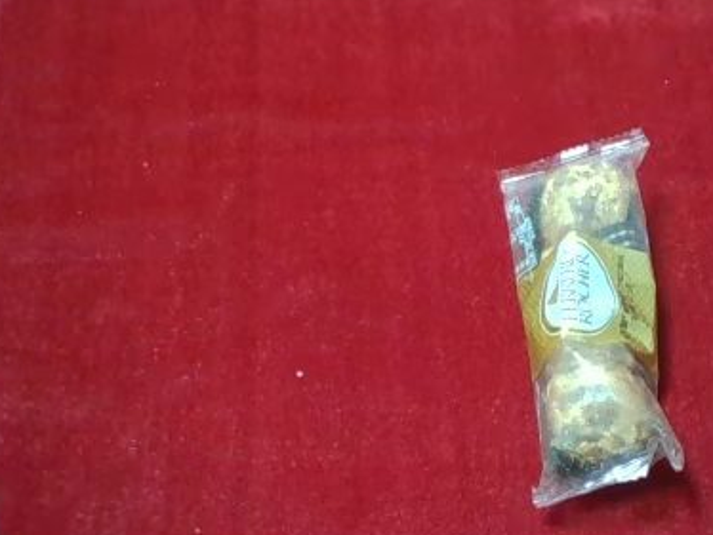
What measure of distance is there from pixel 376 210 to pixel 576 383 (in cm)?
11.9

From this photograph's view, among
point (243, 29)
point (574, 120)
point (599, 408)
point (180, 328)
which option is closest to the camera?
point (599, 408)

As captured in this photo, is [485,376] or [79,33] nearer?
[485,376]

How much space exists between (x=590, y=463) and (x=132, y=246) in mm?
194

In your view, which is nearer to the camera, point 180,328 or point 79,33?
point 180,328

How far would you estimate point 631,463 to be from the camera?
36.2cm

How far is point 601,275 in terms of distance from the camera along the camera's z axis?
391mm

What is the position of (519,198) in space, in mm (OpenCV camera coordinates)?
(61, -26, 429)

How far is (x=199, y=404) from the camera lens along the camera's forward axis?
1.354 feet

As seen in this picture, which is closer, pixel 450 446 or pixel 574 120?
pixel 450 446

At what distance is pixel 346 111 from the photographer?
0.480 meters

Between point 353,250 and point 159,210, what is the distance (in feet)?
0.261

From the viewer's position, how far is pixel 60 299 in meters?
0.441

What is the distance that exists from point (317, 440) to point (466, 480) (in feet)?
0.174

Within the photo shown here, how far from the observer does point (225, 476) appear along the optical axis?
397 mm

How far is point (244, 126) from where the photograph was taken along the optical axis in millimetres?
480

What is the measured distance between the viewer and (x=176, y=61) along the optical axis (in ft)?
1.650

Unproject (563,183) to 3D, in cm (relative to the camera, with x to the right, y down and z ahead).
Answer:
(7.5, -3.1, 41.7)

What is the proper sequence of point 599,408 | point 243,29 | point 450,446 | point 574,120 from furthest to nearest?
1. point 243,29
2. point 574,120
3. point 450,446
4. point 599,408

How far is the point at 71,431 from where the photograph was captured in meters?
0.411

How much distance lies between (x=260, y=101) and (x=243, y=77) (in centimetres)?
1.6

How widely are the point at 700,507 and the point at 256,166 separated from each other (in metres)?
0.215

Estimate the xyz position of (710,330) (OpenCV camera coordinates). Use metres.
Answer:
(0.127, 0.023, 0.412)
